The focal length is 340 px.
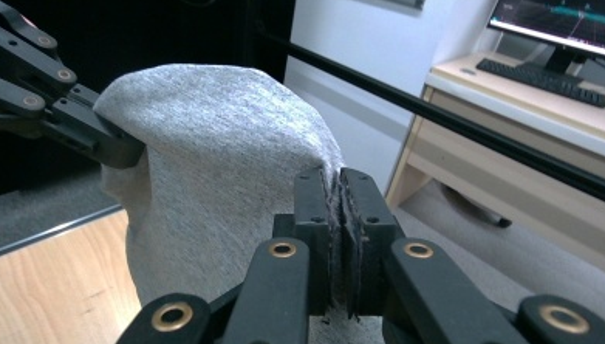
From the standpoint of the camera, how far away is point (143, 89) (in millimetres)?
132

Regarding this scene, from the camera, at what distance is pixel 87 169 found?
1554 mm

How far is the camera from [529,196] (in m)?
1.155

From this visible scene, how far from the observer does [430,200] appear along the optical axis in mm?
1777

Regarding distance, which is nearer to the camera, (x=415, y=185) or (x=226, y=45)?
(x=226, y=45)

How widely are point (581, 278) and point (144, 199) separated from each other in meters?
1.892

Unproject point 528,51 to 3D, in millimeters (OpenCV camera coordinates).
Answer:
(1035, -550, 1533)

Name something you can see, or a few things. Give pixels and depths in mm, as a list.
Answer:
- cloth [225, 166]: 120 mm
- keyboard [542, 75]: 1291 mm

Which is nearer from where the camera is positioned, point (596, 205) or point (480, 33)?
point (596, 205)

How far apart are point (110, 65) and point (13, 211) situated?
2.336 feet

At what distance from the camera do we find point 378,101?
4.622ft

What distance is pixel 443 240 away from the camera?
5.046 feet

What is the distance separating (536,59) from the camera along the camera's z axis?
1.530 metres

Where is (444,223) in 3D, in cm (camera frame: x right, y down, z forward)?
(69.8, 25.5, 164.3)

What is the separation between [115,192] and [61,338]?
1.199 feet

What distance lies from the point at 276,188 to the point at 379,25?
131.8 centimetres

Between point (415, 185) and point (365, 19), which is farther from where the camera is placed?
point (415, 185)

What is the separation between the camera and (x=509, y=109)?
107.6 cm
